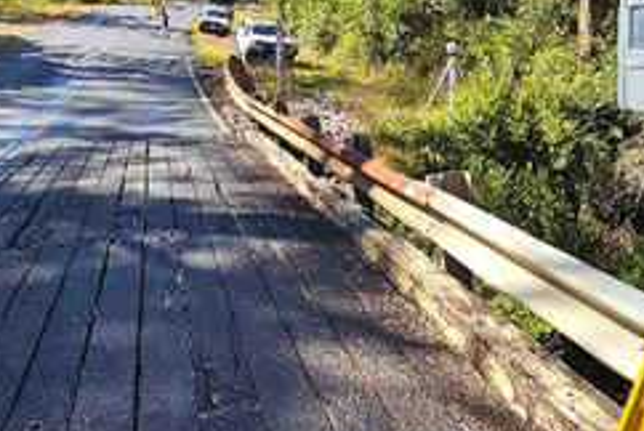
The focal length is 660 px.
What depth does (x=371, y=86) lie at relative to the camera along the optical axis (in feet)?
54.1

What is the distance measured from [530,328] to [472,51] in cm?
1062

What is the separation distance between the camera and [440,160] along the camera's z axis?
736 cm

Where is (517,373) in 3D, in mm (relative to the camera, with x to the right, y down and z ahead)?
(765, 591, 2554)

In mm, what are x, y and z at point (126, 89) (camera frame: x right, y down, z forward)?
(-4062, -2826, 14809)

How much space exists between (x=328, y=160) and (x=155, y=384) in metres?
3.00

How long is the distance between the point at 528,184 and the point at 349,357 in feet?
12.7

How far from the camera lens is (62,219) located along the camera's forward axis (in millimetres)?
5470

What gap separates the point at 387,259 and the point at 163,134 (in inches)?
249

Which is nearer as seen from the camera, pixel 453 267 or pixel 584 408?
pixel 584 408

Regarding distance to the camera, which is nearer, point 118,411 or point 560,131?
point 118,411

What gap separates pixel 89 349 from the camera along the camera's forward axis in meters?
3.33

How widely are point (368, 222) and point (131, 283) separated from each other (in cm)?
150

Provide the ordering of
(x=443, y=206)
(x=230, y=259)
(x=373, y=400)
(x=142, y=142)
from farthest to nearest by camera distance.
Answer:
(x=142, y=142) > (x=230, y=259) > (x=443, y=206) > (x=373, y=400)

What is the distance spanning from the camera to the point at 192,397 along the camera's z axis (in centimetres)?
288

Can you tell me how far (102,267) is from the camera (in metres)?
4.41

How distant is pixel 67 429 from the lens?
8.89 ft

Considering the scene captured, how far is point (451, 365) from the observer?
300cm

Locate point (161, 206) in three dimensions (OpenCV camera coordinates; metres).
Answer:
(-1.26, -0.13, 5.81)

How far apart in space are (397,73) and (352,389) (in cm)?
1461

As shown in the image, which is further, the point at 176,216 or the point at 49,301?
the point at 176,216

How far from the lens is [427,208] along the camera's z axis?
373 centimetres

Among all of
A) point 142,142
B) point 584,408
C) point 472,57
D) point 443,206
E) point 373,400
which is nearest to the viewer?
point 584,408
